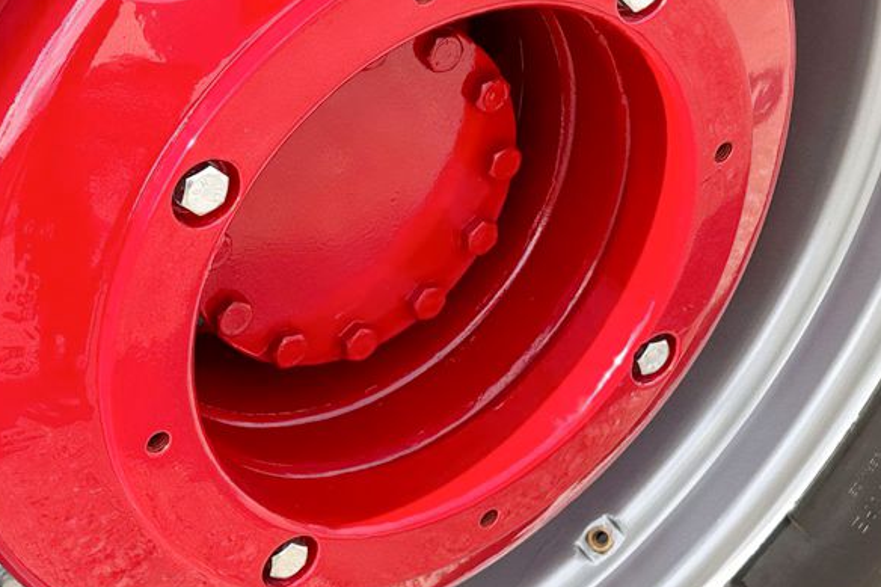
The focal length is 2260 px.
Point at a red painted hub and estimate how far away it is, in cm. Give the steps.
Pixel: (368, 208)
Edge pixels: (245, 350), (495, 64)
Apparent size = sqrt((495 - 245)^2 + (350 - 64)^2) = 380 px
True size ≈ 22.6 cm
Distance from the camera = focal length * true size / apparent size = 2260 * 22.6 / 380 = 134.4 cm
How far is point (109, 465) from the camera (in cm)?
121.7
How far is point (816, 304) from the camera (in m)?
1.566
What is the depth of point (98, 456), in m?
1.211
